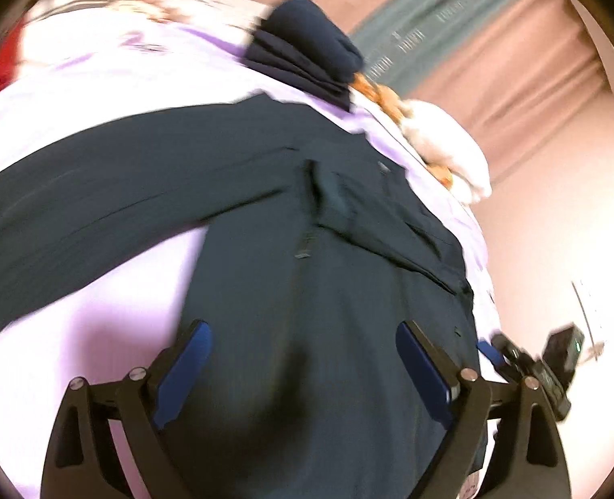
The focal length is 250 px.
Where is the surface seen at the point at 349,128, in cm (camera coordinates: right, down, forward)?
(10.9, -31.5, 58.3)

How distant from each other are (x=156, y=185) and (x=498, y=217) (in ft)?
5.592

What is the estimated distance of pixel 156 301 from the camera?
13.6cm

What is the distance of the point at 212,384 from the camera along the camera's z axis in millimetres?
124

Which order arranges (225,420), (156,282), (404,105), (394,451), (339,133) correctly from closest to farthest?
(225,420)
(156,282)
(394,451)
(339,133)
(404,105)

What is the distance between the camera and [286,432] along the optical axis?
0.132 meters

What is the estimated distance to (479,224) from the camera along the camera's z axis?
1.345m

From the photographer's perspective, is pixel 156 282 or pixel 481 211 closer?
pixel 156 282

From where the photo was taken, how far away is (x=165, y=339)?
0.416 ft

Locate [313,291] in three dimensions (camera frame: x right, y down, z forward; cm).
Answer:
(0.6, 3.7, 21.9)

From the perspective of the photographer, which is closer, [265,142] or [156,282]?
[156,282]

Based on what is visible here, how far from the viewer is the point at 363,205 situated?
12.41 inches

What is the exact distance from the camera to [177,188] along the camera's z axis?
6.78 inches

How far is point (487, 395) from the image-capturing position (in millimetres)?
53

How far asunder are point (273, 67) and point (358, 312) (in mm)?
556

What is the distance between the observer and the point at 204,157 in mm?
199

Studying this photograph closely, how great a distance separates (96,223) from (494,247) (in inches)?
64.26

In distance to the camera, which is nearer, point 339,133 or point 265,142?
point 265,142

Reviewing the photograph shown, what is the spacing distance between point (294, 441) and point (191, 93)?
41.3 cm

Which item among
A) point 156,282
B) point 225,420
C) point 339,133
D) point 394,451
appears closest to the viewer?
point 225,420

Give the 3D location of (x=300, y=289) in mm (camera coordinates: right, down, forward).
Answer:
(-6, 34, 211)

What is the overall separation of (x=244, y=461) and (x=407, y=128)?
92.8cm

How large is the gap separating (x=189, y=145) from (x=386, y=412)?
0.308 m
